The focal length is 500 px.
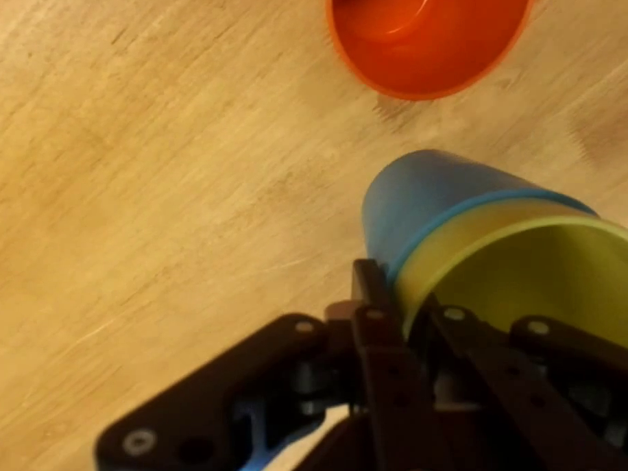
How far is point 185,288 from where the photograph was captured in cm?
34.0

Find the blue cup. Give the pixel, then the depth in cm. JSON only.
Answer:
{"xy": [433, 192], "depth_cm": 17.1}

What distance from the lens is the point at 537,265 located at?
0.654ft

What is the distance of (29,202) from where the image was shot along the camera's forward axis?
0.298 metres

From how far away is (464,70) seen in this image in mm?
211

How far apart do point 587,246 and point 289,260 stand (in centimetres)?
19.5

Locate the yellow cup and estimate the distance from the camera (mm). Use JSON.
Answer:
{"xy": [557, 281], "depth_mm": 192}

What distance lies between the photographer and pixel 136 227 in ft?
1.026

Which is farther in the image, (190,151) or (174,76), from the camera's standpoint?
(190,151)

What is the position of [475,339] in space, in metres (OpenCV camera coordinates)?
(0.038, 0.024, 0.119)

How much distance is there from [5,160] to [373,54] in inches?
8.46

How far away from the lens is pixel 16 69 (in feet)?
0.851

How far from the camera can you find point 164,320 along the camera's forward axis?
352 mm

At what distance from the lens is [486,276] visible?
0.698ft

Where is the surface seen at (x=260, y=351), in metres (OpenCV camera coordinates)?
(-0.012, 0.026, 0.110)

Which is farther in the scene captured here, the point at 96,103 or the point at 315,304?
the point at 315,304

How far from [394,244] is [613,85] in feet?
0.704

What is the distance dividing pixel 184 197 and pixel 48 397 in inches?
8.12

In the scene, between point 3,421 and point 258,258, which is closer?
point 258,258
